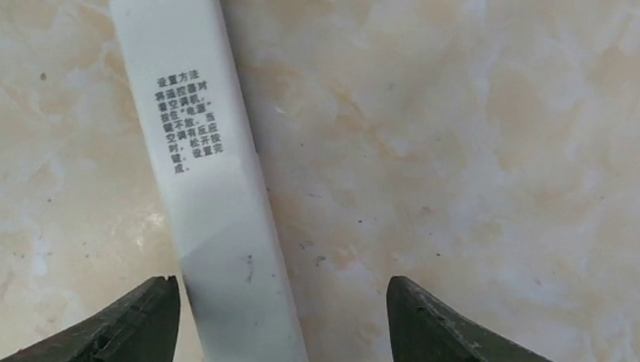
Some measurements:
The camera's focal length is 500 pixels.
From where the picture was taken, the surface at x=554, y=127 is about 16.9 centimeters away.
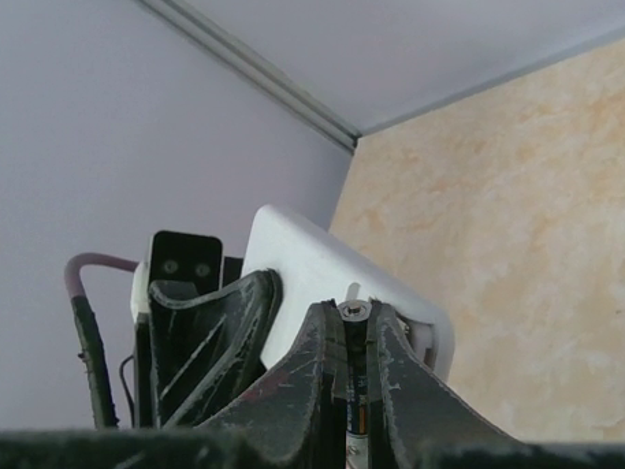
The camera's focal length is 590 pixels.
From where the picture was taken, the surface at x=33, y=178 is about 70.9 centimeters away.
